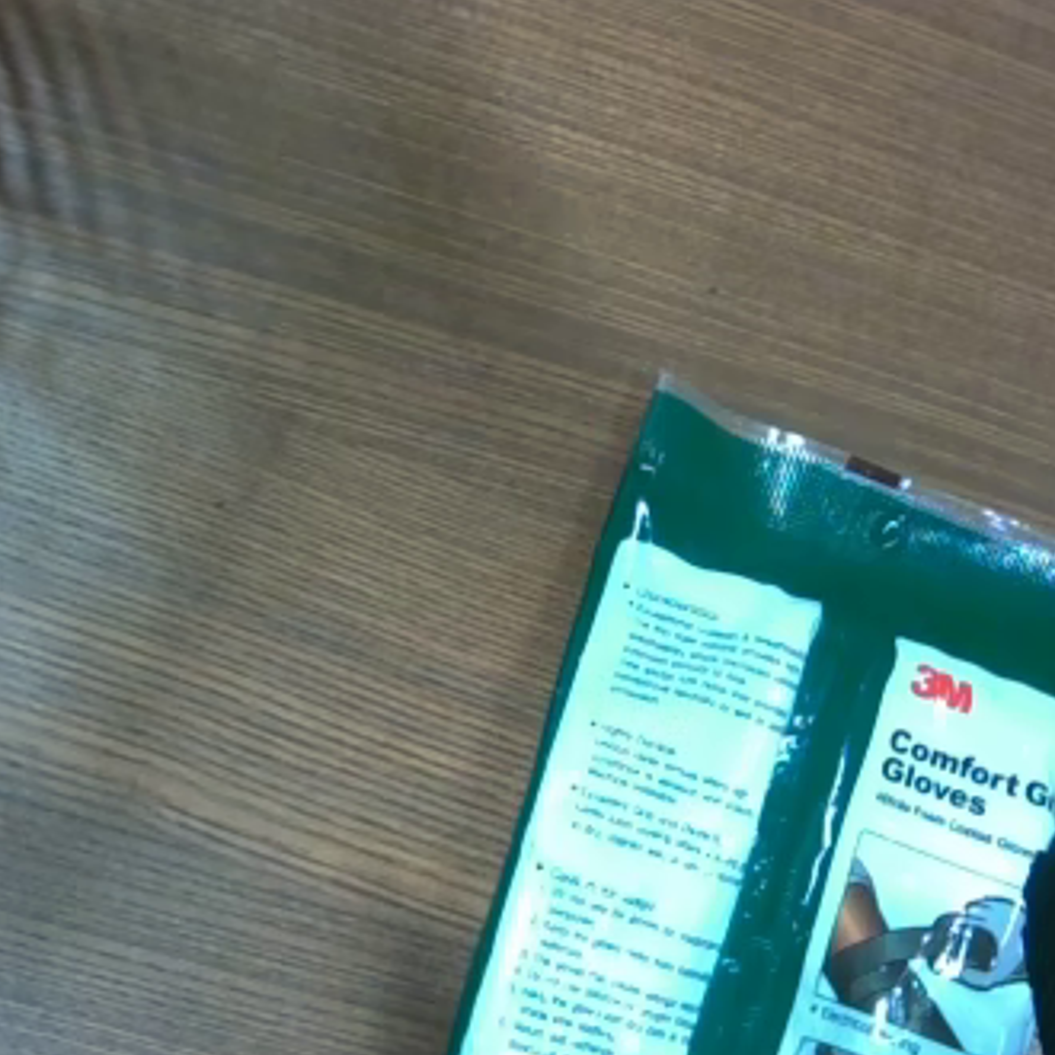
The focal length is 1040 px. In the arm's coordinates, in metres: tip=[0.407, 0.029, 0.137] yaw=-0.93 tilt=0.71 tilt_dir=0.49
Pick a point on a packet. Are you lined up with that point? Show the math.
Packet: at (829, 730)
Where the gripper would land if lowered straight down: (402, 829)
Gap right in the picture ≈ 0.098 m
Gap up in the picture ≈ 0.023 m
Picture right, in the arm's axes = (cos(yaw), sin(yaw)) = (cos(-0.93), sin(-0.93)) = (0.598, -0.802)
Picture up, in the arm's axes = (-sin(yaw), cos(yaw)) = (0.802, 0.598)
Move = gap right × picture right + gap up × picture up = 0.098 × (0.598, -0.802) + 0.023 × (0.802, 0.598) = (0.077, -0.065) m
Goal = tip + move = (0.407, 0.029) + (0.077, -0.065) = (0.484, -0.036) m
Length of the move = √(0.077² + (-0.065)²) = 0.101 m
Lined up (within 0.02 m)? 0.101 ≥ 0.02, so no
